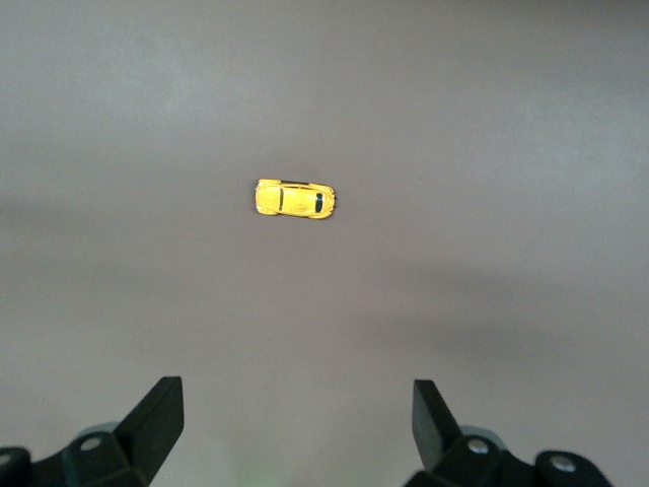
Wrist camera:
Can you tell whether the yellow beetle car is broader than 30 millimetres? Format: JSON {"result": true}
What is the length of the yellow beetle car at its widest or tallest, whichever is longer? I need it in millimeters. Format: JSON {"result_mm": 105}
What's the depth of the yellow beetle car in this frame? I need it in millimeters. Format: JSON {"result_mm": 512}
